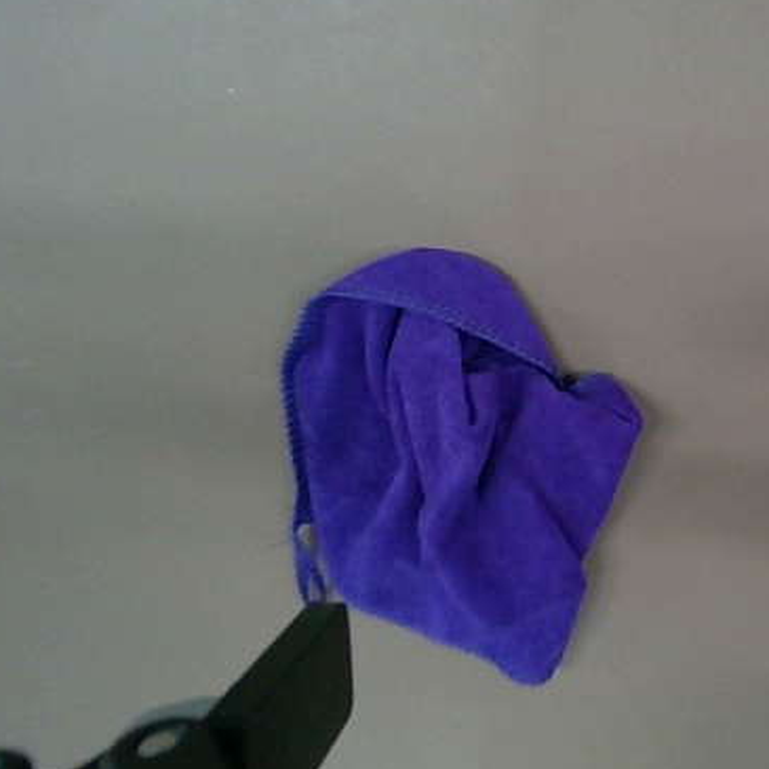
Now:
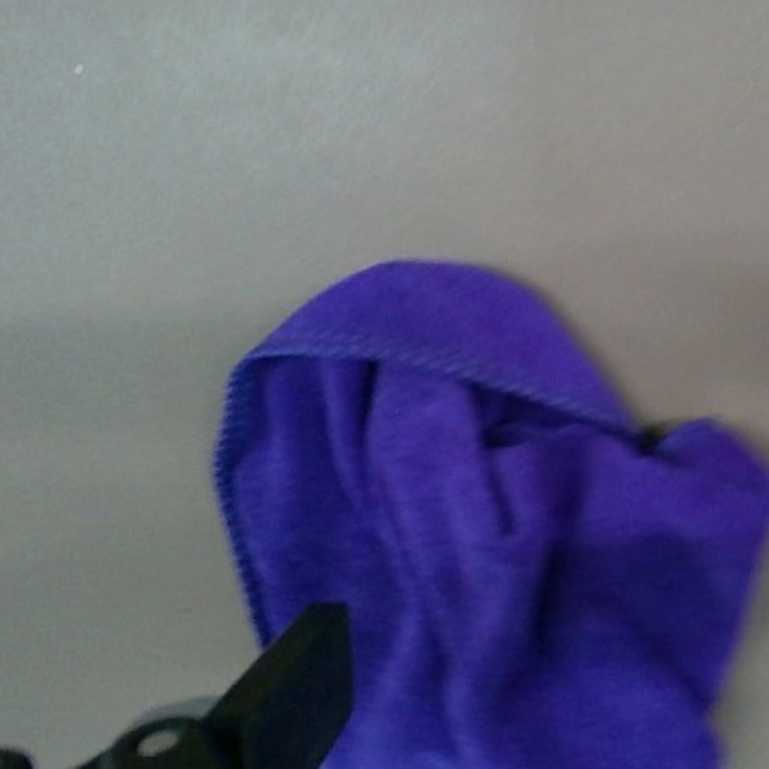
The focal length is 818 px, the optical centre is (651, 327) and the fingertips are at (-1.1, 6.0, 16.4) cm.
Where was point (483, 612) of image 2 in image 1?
[451, 468]
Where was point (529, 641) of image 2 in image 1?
[475, 494]
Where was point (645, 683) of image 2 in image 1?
[543, 533]
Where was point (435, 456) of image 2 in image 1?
[432, 372]
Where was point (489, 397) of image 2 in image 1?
[470, 339]
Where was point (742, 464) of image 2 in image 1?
[623, 404]
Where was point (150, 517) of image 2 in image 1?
[232, 386]
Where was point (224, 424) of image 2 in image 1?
[295, 333]
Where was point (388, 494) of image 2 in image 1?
[399, 391]
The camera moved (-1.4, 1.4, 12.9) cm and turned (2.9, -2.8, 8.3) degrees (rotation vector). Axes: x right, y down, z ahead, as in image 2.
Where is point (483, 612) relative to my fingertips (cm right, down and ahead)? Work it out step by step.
Same point in image 1: (451, 468)
Lens distortion: small
With the camera's turn undone = (451, 468) rotated by (-2.9, 2.8, -8.3) degrees = (516, 534)
Shift in y = 534 − 612 = -78 px
Pixels from centre = 534 − 327 = 207 px
Depth = (focal length × move down − pixels from centre × move ahead) / shift = (818 × 1.4 − 207 × 12.9) / (-78) = (1145.2 − 2670.3) / (-78) = -1525.1 / (-78) = 19.6 cm
Right of the camera = (x − centre x) × depth / focal length = (483 − 651) × 19.6 / 818 = -4.0 cm
Down from the camera = (y − centre y) × depth / focal length = (612 − 327) × 19.6 / 818 = 6.8 cm
Offset = (right, down, depth) − fingertips = (-4.0, 6.8, 19.6) − (-1.1, 6.0, 16.4) = (-2.9, 0.8, 3.2) cm
If I closed now, would that point be between the fingertips? no
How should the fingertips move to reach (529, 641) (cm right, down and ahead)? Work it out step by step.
Same point in image 1: (475, 494)
Lens distortion: small
With the camera's turn undone = (475, 494) rotated by (-2.9, 2.8, -8.3) degrees = (543, 557)
Shift in y = 557 − 641 = -84 px
Pixels from centre = 557 − 327 = 230 px
Depth = (focal length × move down − pixels from centre × move ahead) / shift = (818 × 1.4 − 230 × 12.9) / (-84) = (1145.2 − 2967) / (-84) = -1821.8 / (-84) = 21.7 cm
Right of the camera = (x − centre x) × depth / focal length = (529 − 651) × 21.7 / 818 = -3.2 cm
Down from the camera = (y − centre y) × depth / focal length = (641 − 327) × 21.7 / 818 = 8.3 cm
Offset = (right, down, depth) − fingertips = (-3.2, 8.3, 21.7) − (-1.1, 6.0, 16.4) = (-2.1, 2.3, 5.3) cm
If I closed now, would that point be between the fingertips? no
